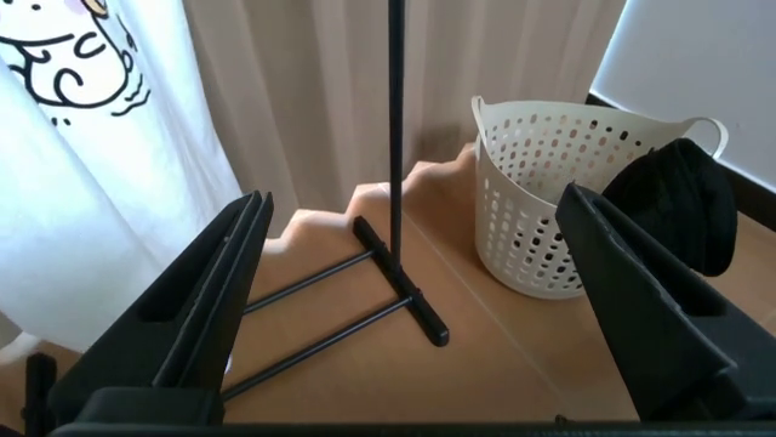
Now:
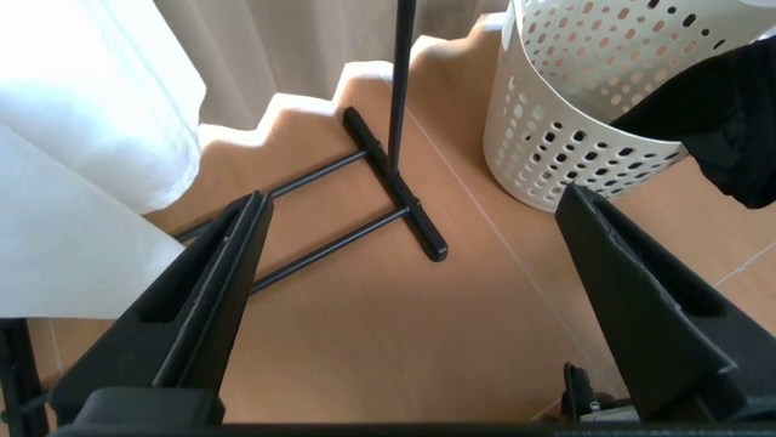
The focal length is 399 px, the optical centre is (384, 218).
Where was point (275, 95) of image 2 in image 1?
[297, 211]
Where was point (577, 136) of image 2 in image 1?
[543, 220]
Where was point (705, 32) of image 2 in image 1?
[637, 143]
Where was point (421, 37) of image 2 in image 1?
[418, 162]
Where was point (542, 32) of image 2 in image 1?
[512, 150]
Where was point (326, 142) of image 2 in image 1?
[339, 247]
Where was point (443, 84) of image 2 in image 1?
[438, 197]
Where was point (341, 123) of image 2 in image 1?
[351, 230]
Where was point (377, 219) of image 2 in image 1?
[383, 307]
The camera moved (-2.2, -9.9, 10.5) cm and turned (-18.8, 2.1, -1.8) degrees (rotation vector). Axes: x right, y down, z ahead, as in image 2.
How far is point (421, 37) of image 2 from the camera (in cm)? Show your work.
Same point in image 1: (418, 162)
Lens distortion: small
Without the rotation = (418, 162) rotated by (18.8, -2.1, 1.8) degrees = (410, 18)
Parallax in y = 18 - 37 = -19 px
Pixels from centre = 18 - 218 = -200 px
Depth = (focal length * move down - pixels from centre * move ahead) / parallax = (399 * (-9.9) - (-200) * 10.5) / (-19) = (-3950.1 - (-2100)) / (-19) = -1850.1 / (-19) = 97.4 cm
